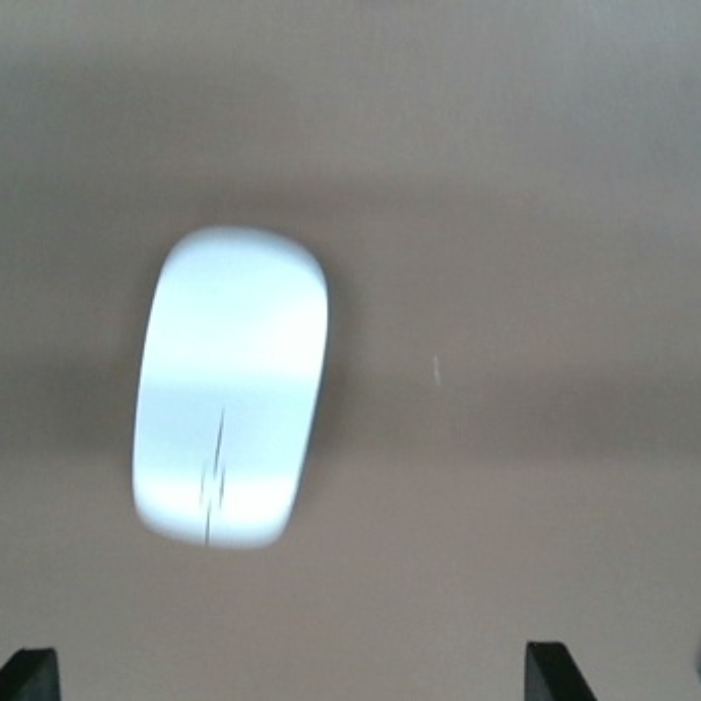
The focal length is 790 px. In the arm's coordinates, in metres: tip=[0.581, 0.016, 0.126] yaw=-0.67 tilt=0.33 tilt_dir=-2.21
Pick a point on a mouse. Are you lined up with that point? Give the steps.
Mouse: at (232, 354)
Where the gripper would land: (310, 413)
Offset right in the image ≈ -0.025 m
Offset up in the image ≈ 0.021 m
Image right, in the arm's axes = (cos(yaw), sin(yaw)) = (cos(-0.67), sin(-0.67)) = (0.784, -0.621)
Image up, in the arm's axes = (-sin(yaw), cos(yaw)) = (0.621, 0.784)
Move = offset right × image right + offset up × image up = -0.025 × (0.784, -0.621) + 0.021 × (0.621, 0.784) = (-0.007, 0.032) m
Goal = tip + move = (0.581, 0.016) + (-0.007, 0.032) = (0.574, 0.048) m
Distance to move = √((-0.007)² + 0.032²) = 0.033 m
Lined up (within 0.02 m)? 0.033 ≥ 0.02, so no
